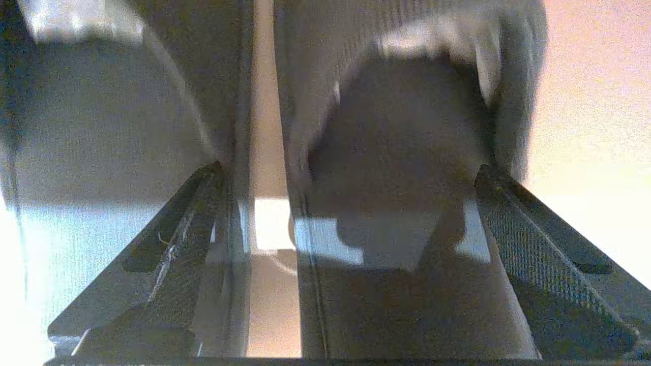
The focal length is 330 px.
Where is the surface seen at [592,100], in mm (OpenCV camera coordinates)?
(116, -37, 143)

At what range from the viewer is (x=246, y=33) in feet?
0.451

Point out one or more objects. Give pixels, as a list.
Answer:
- slippers [396, 152]

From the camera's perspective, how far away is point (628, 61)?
14.5 centimetres

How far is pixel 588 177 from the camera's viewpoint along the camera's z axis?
0.140 metres

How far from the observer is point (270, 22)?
0.458 feet

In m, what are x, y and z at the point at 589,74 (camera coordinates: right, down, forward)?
(0.116, -0.048, 0.144)

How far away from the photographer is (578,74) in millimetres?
144

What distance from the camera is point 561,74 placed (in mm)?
144

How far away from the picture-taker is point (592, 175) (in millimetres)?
140

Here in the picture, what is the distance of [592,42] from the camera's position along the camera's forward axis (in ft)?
0.479
